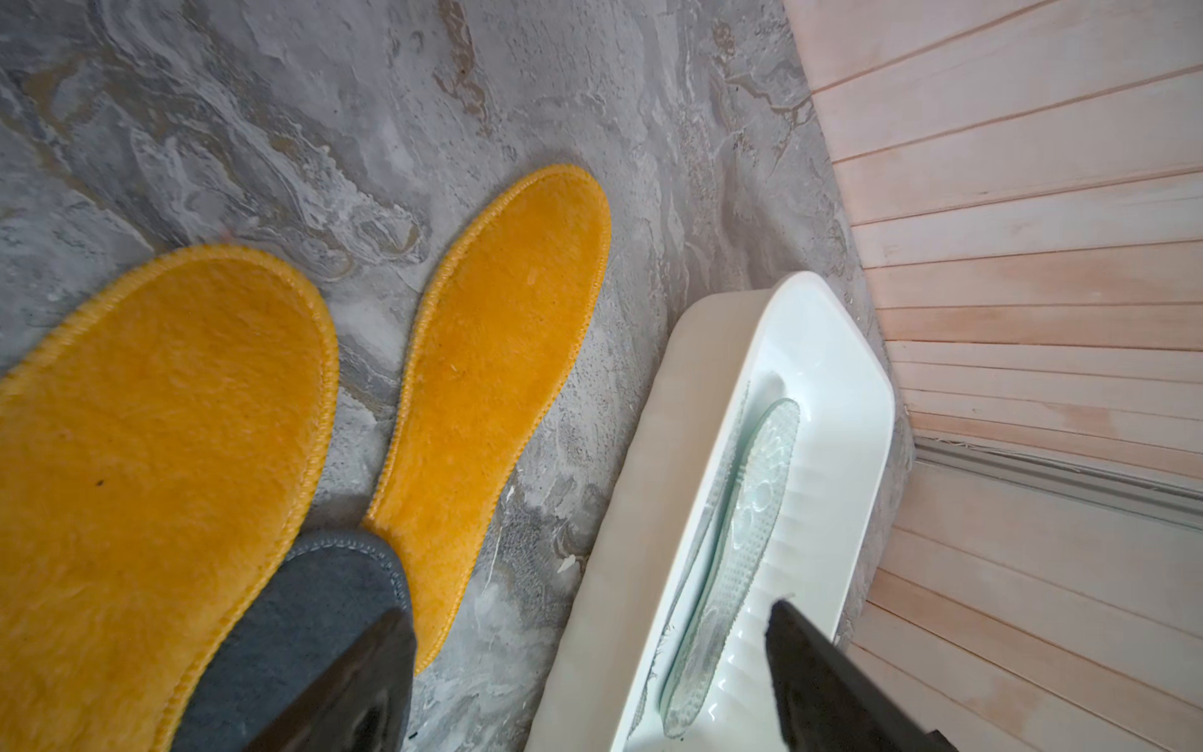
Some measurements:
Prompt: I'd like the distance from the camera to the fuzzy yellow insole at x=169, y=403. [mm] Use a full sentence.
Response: As far as I can tell, the fuzzy yellow insole at x=169, y=403 is 125 millimeters from the camera.

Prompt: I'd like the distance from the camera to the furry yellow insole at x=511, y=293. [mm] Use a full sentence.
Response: As far as I can tell, the furry yellow insole at x=511, y=293 is 188 millimeters from the camera.

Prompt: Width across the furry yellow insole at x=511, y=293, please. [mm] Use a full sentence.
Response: A grasp on the furry yellow insole at x=511, y=293 requires a jaw opening of about 61 millimeters.

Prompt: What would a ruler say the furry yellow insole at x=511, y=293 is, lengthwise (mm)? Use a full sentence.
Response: The physical length of the furry yellow insole at x=511, y=293 comes to roughly 175 millimeters.

